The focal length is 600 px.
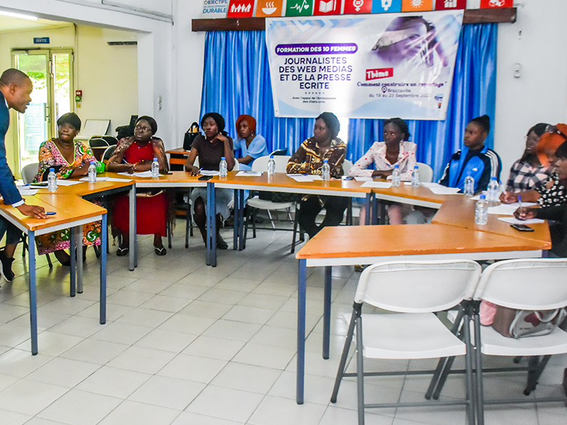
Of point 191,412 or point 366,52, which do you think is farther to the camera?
point 366,52

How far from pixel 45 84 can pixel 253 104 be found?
486cm

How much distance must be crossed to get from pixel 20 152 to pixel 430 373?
9.77 meters

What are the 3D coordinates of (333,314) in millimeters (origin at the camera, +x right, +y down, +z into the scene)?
(343, 708, 4141)

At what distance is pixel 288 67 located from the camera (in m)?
6.94

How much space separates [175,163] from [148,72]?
126 cm

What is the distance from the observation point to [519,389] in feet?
10.4

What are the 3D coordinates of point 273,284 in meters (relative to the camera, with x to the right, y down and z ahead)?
(-0.08, 0.58, 4.81)

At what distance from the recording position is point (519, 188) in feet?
16.1

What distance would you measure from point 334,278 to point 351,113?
8.05 feet

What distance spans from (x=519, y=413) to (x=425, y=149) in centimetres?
407

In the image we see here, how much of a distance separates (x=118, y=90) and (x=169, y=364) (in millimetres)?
7070

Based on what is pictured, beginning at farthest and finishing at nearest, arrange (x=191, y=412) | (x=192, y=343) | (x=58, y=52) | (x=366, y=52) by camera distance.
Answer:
1. (x=58, y=52)
2. (x=366, y=52)
3. (x=192, y=343)
4. (x=191, y=412)

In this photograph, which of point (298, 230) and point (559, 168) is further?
point (298, 230)

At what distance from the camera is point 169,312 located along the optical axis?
161 inches

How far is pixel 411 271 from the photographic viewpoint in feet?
7.92

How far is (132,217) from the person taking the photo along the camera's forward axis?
16.3 feet

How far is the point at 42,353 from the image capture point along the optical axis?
334 cm

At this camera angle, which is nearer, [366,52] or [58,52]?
[366,52]

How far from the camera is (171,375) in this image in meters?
3.14

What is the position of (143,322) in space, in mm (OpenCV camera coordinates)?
(-922, 726, 3876)

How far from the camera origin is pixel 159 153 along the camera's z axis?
18.7 ft

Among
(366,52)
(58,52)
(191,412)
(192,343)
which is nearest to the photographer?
(191,412)
